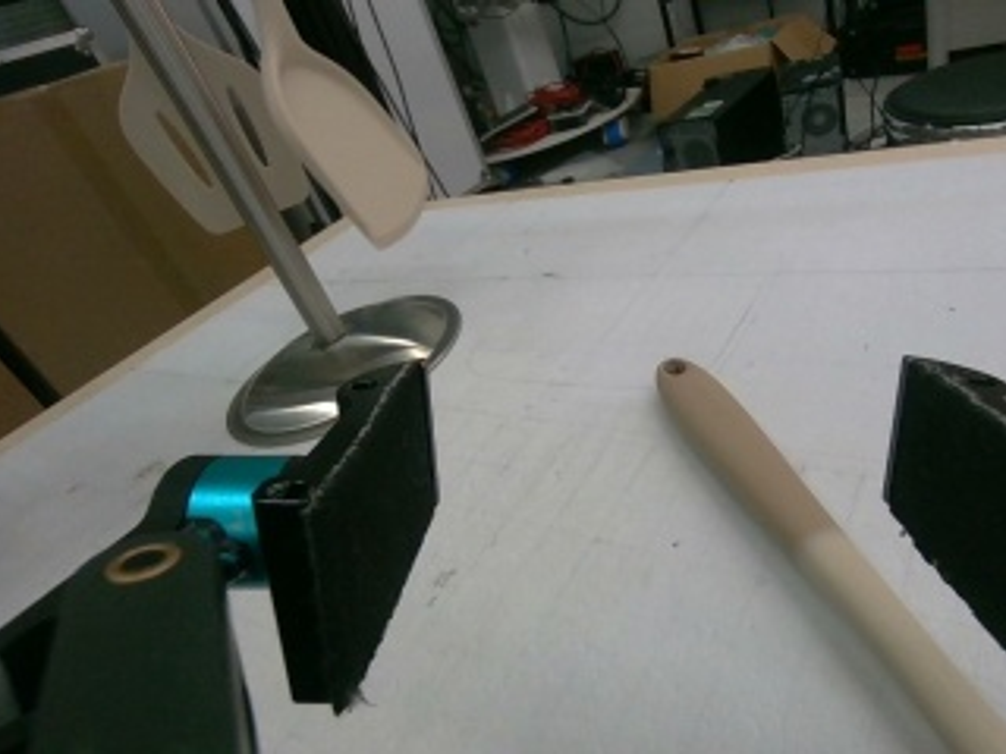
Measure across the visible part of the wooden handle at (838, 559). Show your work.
True size ≈ 1.4 cm
Edges: (813, 581), (854, 547)
Size in the image = √((854 − 813)² + (581 − 547)²) = 53 px
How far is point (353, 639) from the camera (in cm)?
7.5
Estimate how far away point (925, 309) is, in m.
0.28
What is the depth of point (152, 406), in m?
0.45
